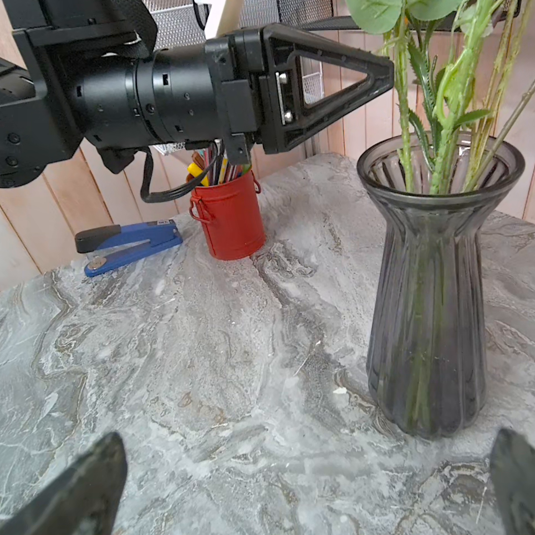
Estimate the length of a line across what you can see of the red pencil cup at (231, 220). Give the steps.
Actual size ≈ 11.0 cm
Edge pixels: (220, 185), (243, 257)
Size in the image = √((243 - 220)² + (257 - 185)²) = 76 px
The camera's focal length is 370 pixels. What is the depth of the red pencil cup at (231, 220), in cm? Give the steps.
Depth = focal length · actual size / size in the image = 370 · 11.0 / 76 = 53.6 cm
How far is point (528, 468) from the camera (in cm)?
8.3
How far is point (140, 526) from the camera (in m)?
0.291
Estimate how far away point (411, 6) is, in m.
0.224
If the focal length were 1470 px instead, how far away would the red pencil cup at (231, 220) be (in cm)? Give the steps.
Depth = focal length · actual size / size in the image = 1470 · 11.0 / 76 = 212.8 cm
